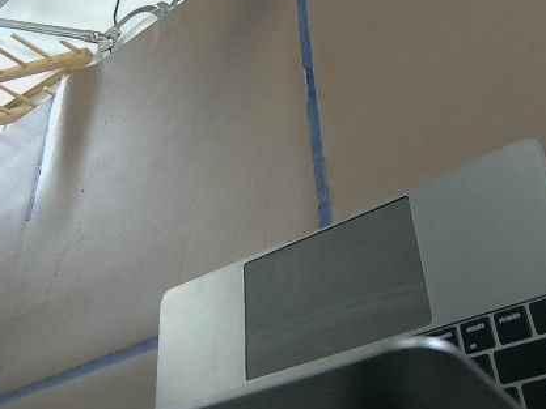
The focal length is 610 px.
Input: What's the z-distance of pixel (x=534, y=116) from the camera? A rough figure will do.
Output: 0.35 meters.
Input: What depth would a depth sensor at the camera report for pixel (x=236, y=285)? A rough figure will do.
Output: 0.44 meters.
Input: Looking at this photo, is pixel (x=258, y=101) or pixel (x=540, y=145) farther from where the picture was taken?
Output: Pixel (x=258, y=101).
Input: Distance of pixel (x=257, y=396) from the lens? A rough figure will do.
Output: 0.10 meters.
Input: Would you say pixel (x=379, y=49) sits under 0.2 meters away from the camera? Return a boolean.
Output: False
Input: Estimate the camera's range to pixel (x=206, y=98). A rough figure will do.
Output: 0.58 meters.
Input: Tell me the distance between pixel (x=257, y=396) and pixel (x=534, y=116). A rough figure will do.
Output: 0.31 meters.
